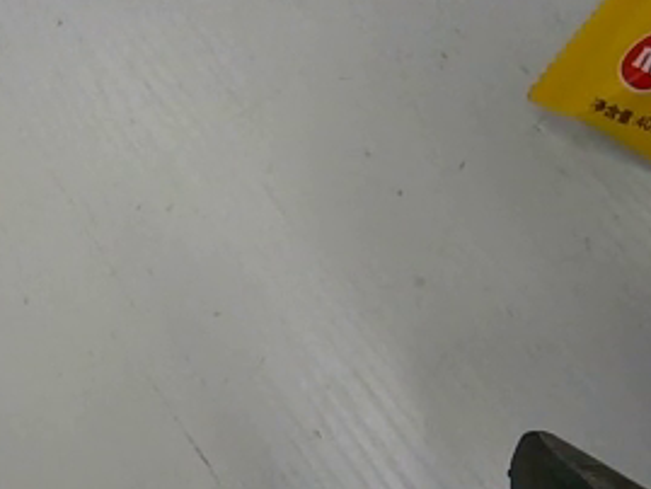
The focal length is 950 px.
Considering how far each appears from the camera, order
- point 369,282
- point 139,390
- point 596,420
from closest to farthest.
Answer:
point 596,420
point 369,282
point 139,390

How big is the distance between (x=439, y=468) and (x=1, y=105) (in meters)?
0.178

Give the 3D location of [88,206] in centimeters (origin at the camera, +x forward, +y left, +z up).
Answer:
(28.8, 7.2, 1.1)

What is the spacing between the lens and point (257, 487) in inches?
10.24

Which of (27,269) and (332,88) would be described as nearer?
(332,88)

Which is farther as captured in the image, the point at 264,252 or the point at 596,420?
the point at 264,252

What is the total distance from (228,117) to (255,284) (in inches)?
1.89

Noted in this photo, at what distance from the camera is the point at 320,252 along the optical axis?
0.259 metres

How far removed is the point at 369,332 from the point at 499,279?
3.7cm

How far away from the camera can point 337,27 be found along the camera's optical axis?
262 millimetres

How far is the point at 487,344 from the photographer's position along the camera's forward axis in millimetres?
240

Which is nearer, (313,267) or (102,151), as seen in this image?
(313,267)

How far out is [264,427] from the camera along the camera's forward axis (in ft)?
0.856

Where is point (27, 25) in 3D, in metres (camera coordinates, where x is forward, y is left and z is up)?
(0.301, 0.094, 0.068)

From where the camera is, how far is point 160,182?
0.279 meters

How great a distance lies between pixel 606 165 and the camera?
0.766 feet

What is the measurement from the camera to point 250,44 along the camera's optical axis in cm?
27.1

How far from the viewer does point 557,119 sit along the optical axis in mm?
239

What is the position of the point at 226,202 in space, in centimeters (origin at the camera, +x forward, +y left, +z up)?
(27.1, 2.8, 1.2)

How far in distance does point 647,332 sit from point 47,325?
17.4 cm

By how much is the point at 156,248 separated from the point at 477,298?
0.096m

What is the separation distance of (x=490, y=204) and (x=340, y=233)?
41 millimetres

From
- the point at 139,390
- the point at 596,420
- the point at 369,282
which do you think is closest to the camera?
the point at 596,420
